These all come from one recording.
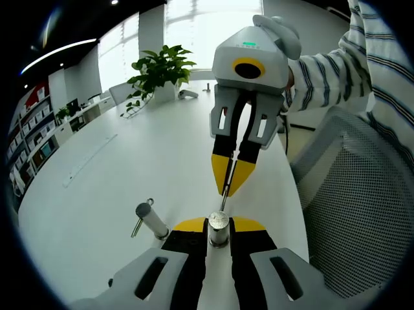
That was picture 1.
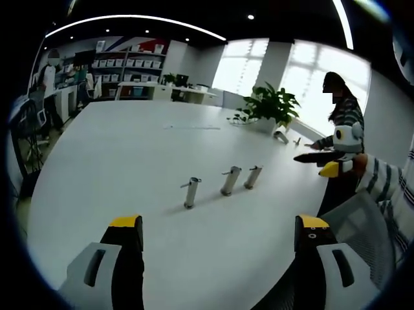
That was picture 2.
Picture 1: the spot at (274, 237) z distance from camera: 154 millimetres
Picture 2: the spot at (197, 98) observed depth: 3178 millimetres
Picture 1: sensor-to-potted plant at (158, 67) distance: 579 millimetres
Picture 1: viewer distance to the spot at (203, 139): 357 millimetres
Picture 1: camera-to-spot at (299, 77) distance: 148 millimetres
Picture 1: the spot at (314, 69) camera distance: 142 millimetres
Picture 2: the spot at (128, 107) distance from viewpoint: 635 millimetres
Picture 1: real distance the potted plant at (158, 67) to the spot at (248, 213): 782 millimetres
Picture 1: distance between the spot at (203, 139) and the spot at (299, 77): 270 millimetres
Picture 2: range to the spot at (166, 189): 252 millimetres
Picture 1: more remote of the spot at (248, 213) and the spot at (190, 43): The spot at (190, 43)
